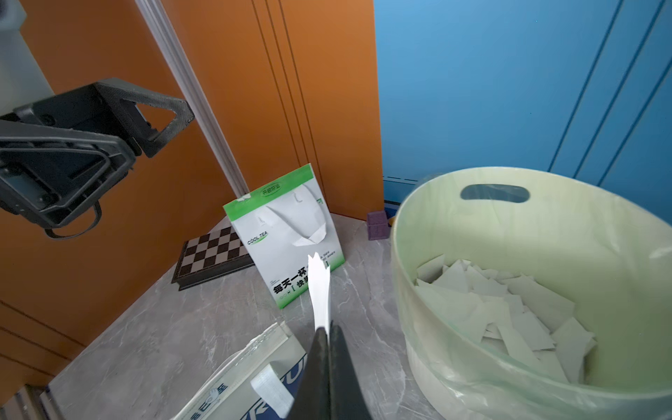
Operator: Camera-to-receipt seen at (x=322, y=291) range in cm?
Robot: 11.1 centimetres
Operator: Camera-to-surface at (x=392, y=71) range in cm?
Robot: 46.8 centimetres
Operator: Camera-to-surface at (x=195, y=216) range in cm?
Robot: 85.5 centimetres
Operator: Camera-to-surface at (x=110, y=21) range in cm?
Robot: 58.2 centimetres
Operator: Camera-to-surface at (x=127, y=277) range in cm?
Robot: 70.4 centimetres
